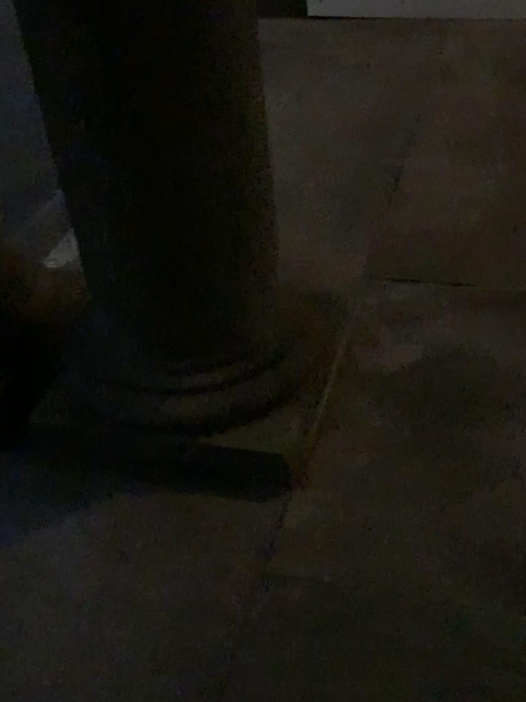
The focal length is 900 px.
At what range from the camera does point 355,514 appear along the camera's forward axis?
69.4 inches

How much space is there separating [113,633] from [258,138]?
927 millimetres

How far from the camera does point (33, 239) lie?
2566 millimetres

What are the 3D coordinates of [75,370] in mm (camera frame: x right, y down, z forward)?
(-410, 43, 1992)

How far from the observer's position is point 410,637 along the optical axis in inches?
60.5

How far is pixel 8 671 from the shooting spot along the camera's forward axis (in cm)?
157

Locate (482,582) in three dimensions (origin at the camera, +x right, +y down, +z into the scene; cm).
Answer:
(39, 41, 161)

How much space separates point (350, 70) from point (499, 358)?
77.1 inches

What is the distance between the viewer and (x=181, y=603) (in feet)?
5.38

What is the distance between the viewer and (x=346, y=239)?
8.49ft

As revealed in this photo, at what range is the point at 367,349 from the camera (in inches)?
85.4

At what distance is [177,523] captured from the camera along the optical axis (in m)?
1.80

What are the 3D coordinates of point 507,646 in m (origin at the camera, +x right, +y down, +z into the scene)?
(0.41, 0.49, 1.50)

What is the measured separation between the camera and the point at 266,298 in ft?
6.11
